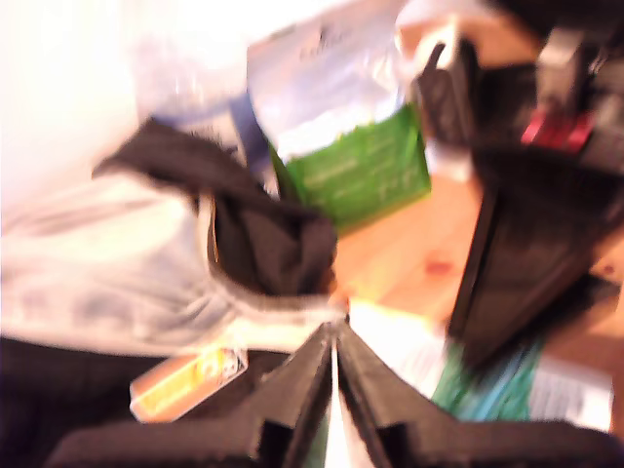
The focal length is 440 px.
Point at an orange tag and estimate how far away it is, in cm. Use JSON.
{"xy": [182, 380], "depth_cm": 39.8}
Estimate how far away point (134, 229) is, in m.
0.42
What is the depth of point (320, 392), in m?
0.10
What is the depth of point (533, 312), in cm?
15.3
